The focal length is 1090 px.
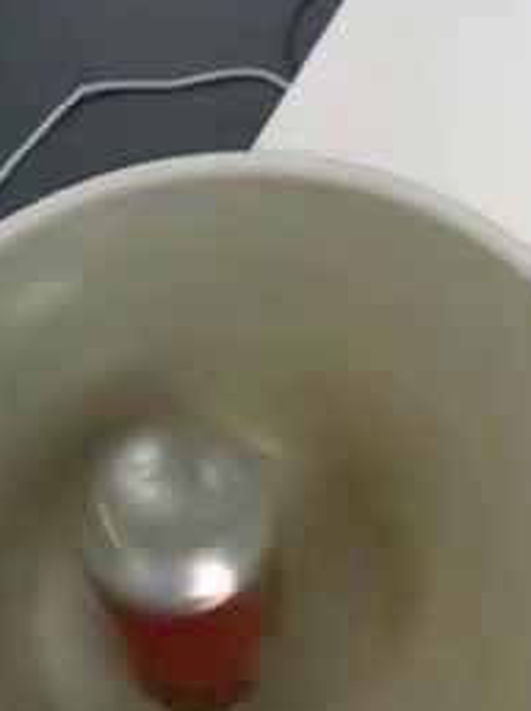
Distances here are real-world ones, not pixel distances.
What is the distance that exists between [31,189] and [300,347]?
1063mm

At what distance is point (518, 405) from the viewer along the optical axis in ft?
0.970

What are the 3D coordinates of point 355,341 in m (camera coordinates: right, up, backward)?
(0.027, 0.004, -0.330)

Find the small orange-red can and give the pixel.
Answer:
(189,579)

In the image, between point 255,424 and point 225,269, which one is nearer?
point 225,269

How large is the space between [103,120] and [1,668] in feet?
3.669

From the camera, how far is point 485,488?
0.335 m

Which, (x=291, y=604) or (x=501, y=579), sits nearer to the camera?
(x=501, y=579)

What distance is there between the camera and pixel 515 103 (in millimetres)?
545

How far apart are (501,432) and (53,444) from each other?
137 mm

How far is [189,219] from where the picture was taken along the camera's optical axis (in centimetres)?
27.8

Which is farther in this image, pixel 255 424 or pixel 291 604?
pixel 291 604

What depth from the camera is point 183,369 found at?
353 mm

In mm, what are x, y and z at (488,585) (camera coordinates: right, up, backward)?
(72, -74, -348)

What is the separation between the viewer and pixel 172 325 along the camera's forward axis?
32.5cm

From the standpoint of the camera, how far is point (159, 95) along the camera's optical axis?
4.576 ft

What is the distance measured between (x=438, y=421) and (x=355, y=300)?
0.180ft

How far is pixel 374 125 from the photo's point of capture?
1.755ft
